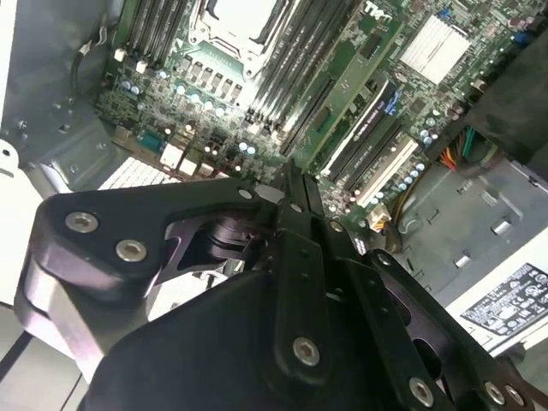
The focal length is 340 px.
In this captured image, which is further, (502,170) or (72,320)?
(502,170)

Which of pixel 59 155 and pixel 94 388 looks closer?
pixel 94 388

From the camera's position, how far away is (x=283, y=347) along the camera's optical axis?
63 mm

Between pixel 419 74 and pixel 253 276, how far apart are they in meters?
0.295

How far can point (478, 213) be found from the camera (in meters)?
0.274

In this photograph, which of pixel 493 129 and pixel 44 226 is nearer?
pixel 44 226

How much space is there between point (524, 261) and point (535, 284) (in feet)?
0.086

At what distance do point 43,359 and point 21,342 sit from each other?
157mm

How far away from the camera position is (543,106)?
233 mm

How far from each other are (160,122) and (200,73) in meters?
0.067

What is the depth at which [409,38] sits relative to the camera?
0.292 m

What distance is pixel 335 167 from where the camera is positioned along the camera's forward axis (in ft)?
0.934

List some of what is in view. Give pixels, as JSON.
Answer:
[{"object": "motherboard", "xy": [342, 86]}]

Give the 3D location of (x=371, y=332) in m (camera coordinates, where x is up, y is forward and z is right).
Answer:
(-0.030, 0.077, 0.022)

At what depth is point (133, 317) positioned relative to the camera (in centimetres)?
7.1

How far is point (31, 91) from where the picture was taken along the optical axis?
0.217 m

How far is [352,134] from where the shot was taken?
10.54 inches

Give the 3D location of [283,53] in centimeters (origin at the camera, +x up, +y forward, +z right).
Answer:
(13.4, 30.2, 1.0)
